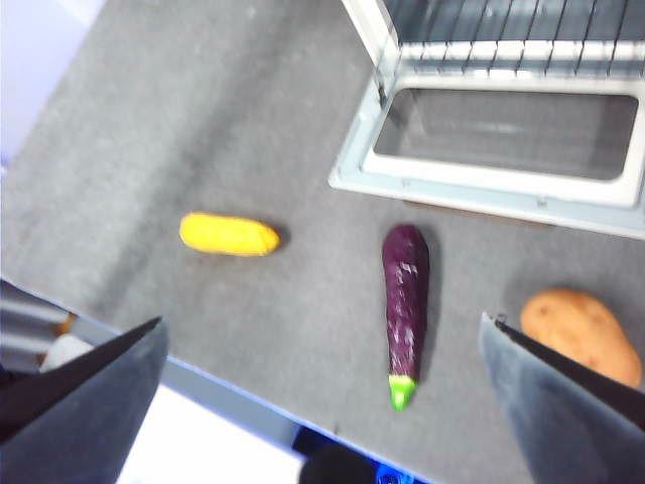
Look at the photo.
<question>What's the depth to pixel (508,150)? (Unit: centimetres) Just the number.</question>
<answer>45.4</answer>
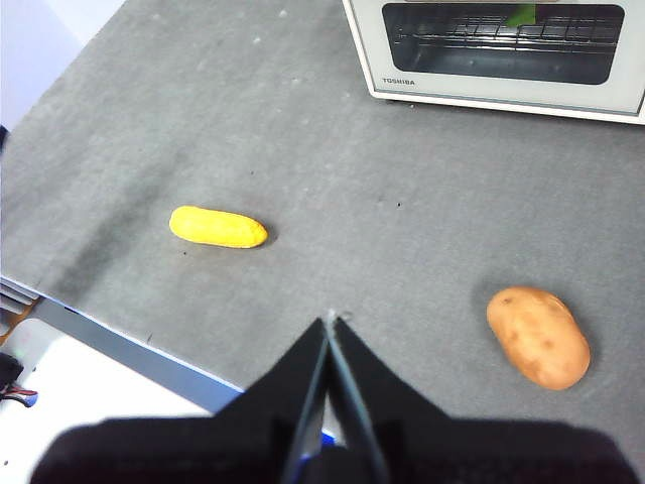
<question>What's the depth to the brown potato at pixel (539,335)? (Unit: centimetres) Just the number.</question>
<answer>36.0</answer>
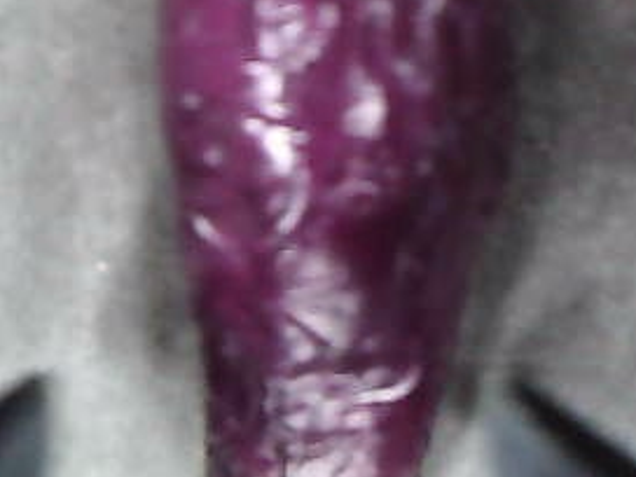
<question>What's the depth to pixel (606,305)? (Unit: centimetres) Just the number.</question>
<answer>13.2</answer>
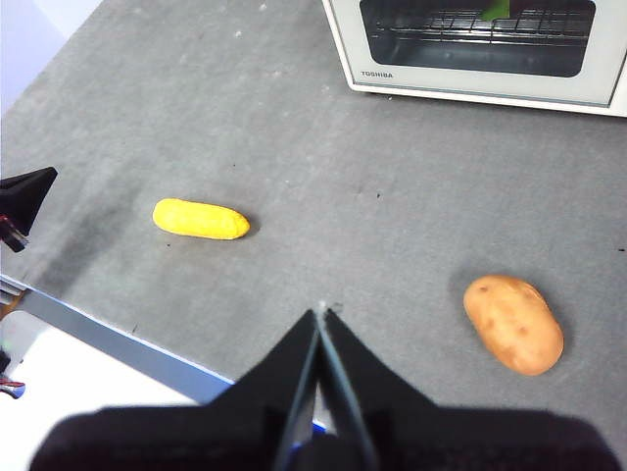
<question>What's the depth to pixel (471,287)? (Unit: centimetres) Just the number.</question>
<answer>40.1</answer>
